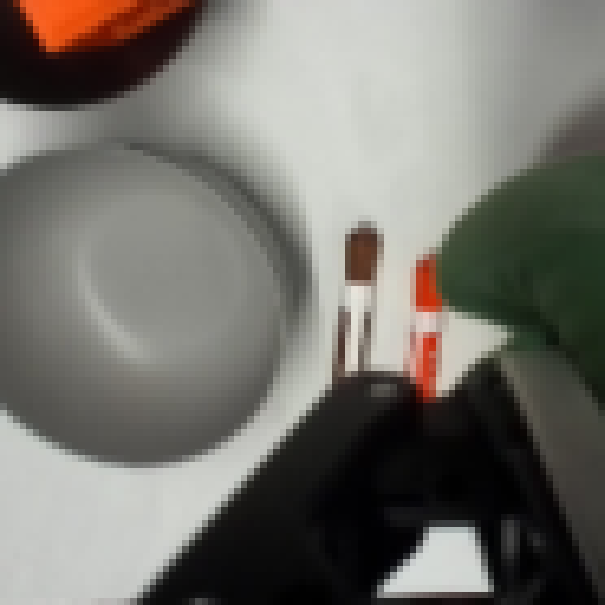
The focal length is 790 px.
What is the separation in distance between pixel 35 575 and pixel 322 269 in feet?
0.985

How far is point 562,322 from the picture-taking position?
121mm

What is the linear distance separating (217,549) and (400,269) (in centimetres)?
36.1

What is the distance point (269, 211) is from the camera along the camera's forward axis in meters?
0.450

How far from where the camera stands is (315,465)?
0.101m

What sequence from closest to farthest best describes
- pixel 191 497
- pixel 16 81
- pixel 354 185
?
pixel 16 81
pixel 354 185
pixel 191 497

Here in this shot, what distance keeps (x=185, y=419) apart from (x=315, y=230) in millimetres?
127

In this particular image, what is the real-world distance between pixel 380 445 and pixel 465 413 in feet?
0.053

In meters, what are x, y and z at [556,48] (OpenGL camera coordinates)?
(0.127, 0.129, -0.375)

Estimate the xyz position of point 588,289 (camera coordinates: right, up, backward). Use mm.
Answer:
(45, 2, -120)

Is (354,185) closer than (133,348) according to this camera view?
Yes

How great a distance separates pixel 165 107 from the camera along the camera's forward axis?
0.443 meters

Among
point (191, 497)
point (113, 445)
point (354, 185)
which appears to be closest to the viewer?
point (354, 185)

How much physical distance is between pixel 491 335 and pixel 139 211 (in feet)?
0.686

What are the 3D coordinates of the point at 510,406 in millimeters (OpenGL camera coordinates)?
(27, -14, -103)

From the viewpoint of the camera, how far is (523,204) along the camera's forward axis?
0.445ft

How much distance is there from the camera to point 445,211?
0.422 m

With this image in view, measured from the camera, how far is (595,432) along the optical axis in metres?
0.091

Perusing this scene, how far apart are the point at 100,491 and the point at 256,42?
0.305m

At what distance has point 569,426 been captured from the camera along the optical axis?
0.306 ft

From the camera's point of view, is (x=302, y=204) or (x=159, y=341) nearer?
(x=302, y=204)

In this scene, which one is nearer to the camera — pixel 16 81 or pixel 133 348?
pixel 16 81

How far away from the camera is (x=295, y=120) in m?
0.426
